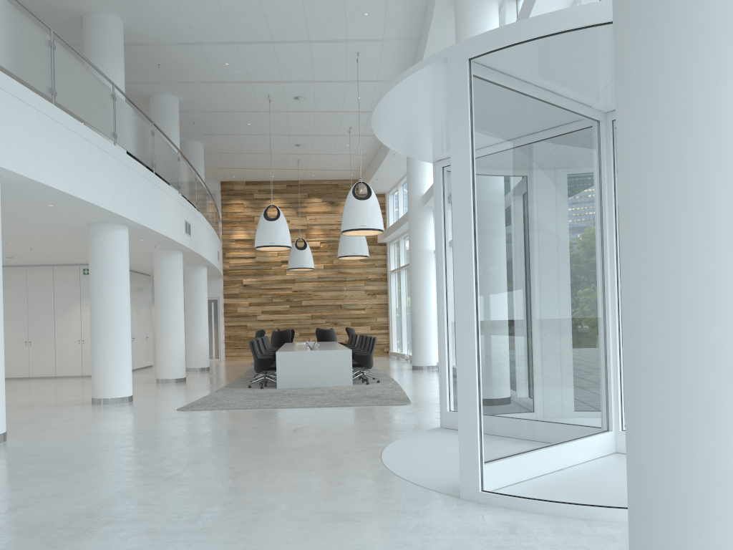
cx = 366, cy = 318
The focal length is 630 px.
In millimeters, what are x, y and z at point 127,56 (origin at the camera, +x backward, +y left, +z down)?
(-12667, 4764, -5227)

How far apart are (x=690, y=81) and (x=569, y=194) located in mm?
1922

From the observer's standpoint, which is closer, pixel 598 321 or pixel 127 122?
pixel 598 321

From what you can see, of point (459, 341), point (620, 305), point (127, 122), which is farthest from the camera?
point (127, 122)

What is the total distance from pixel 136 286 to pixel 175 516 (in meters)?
17.0

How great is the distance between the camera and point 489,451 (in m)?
4.32

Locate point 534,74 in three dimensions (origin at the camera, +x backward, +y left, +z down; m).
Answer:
(-4.09, -1.08, -1.58)

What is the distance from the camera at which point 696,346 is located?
81.8 inches

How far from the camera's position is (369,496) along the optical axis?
4.59 m

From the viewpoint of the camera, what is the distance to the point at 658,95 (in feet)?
7.08

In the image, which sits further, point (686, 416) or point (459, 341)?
point (459, 341)

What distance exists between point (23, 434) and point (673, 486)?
7.81m

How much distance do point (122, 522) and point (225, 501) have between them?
717 millimetres

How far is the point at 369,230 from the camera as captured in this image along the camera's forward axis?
41.0 feet

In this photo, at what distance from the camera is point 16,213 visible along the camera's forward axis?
9773mm

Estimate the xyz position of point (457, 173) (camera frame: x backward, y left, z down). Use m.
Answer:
(-4.44, -0.63, -1.02)

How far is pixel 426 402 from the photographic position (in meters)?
9.82

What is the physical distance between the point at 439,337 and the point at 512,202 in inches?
136

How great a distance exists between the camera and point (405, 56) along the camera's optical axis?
13.0 metres

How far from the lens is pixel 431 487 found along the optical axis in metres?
4.78

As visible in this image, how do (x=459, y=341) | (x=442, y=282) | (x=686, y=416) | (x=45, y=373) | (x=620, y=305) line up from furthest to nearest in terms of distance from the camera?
(x=45, y=373) > (x=442, y=282) > (x=459, y=341) > (x=620, y=305) > (x=686, y=416)

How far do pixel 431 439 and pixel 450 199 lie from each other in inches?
108

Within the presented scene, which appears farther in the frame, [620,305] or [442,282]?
[442,282]
